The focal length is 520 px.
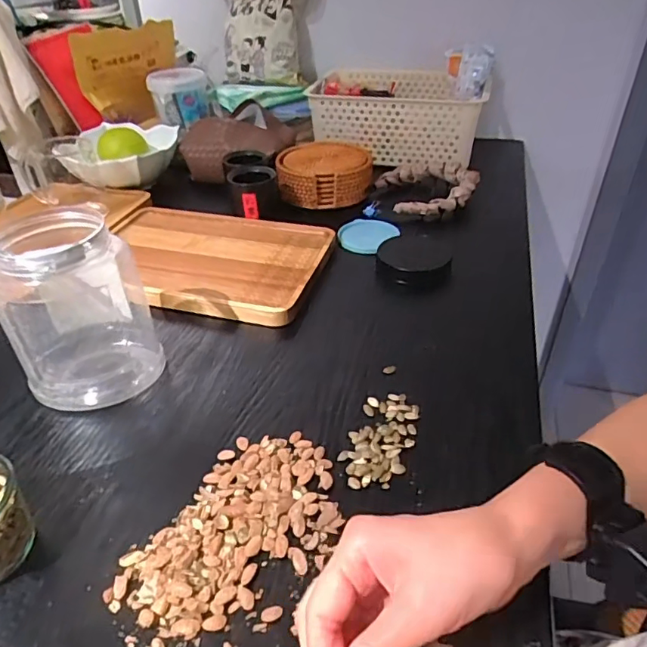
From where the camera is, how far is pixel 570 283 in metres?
1.29

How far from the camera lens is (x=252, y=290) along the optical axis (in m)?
0.58

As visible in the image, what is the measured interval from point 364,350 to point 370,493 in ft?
0.54

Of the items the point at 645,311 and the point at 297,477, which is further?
the point at 645,311

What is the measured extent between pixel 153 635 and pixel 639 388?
153.9cm

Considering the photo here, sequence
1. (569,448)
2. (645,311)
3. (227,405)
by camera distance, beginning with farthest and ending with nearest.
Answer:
(645,311)
(227,405)
(569,448)

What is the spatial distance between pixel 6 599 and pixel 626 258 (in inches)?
54.12

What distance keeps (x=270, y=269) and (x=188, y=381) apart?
0.19 metres

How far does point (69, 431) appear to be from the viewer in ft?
1.46

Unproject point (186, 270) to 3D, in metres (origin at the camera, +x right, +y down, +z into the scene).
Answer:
(-0.165, -0.064, 0.621)

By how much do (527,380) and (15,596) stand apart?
1.383 ft

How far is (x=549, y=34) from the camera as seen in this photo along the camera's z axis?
95.8 centimetres

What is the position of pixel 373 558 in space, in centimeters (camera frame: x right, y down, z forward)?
(2.5, 11.5, 25.3)

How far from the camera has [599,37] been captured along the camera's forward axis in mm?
1016

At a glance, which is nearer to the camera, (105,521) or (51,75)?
(105,521)

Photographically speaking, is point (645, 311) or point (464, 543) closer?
point (464, 543)

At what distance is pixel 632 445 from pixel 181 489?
0.31m

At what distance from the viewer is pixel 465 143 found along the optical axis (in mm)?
833

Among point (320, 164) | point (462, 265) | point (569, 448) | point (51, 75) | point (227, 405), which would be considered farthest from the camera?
point (51, 75)

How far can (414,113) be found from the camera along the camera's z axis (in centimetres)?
82.1

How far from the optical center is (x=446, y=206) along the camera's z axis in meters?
0.73

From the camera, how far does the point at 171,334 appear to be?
1.804ft

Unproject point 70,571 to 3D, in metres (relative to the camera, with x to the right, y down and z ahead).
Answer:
(-0.169, 0.166, 0.346)
